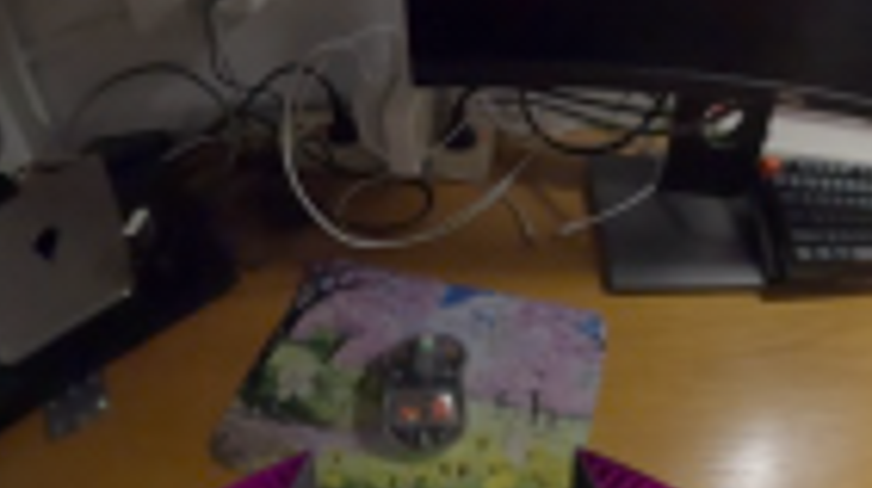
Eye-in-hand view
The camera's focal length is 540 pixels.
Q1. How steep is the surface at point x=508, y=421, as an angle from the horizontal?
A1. Approx. 1°

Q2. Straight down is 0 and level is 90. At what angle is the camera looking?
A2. Approx. 46°

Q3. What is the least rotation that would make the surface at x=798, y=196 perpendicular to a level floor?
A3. Approx. 76°

